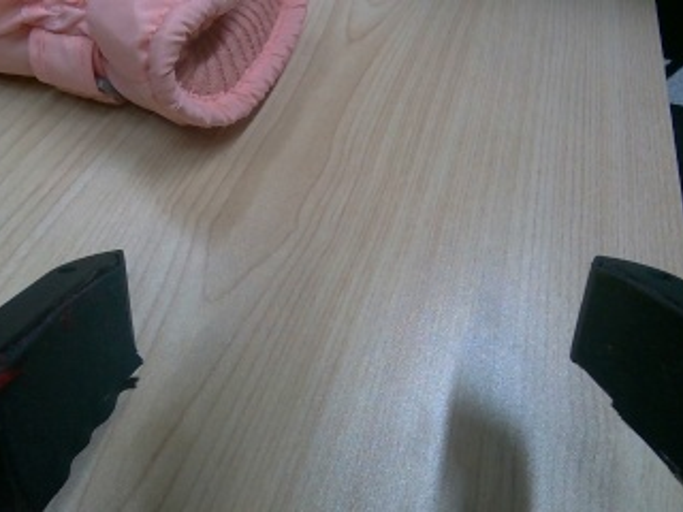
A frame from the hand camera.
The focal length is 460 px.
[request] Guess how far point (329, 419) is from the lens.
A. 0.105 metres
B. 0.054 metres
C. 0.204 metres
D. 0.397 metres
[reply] A
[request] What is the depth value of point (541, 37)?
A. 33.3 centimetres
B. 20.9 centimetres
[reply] B
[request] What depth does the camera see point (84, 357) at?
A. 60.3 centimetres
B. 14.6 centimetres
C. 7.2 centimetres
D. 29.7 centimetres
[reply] C
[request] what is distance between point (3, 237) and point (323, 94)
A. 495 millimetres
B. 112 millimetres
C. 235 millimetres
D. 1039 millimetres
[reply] B
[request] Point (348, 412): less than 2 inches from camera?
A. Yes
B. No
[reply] B
